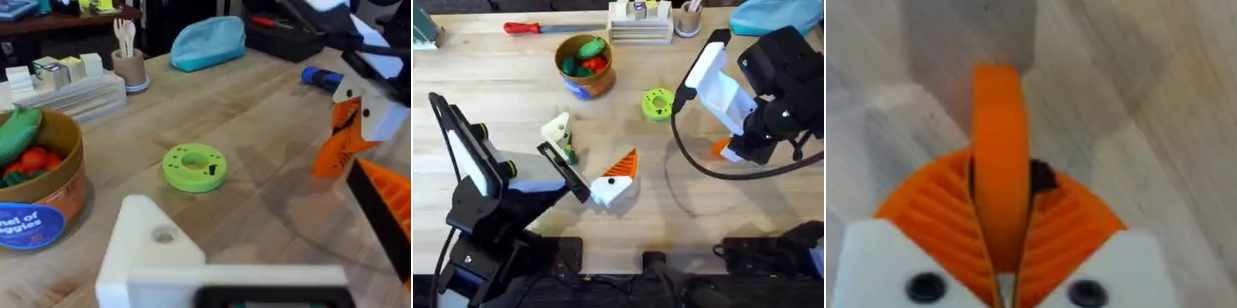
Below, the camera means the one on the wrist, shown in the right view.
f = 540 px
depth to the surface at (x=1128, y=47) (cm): 24.6
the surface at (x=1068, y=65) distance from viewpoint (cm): 24.4
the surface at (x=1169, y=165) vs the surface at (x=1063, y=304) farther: surface at (x=1169, y=165)
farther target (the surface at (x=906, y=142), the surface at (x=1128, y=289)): surface at (x=906, y=142)
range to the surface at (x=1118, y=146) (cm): 27.4
